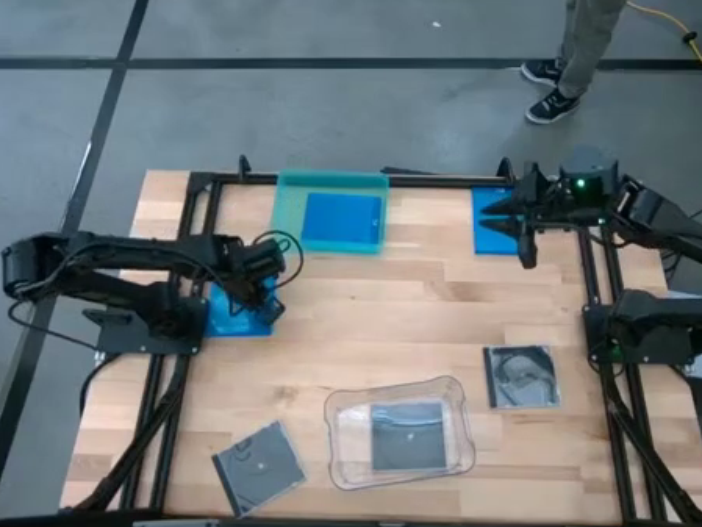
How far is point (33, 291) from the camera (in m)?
0.693
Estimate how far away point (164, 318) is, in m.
0.916
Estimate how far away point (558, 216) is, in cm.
77.6
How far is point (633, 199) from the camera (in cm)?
72.3
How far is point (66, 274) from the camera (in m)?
0.700
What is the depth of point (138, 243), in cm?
75.6
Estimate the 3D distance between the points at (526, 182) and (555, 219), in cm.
8.0
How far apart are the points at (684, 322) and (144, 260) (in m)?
0.882
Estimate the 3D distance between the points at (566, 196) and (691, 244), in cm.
18.5
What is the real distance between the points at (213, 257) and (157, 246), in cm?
8.6
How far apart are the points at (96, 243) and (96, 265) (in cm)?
3.1
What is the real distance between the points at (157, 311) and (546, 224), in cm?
69.2
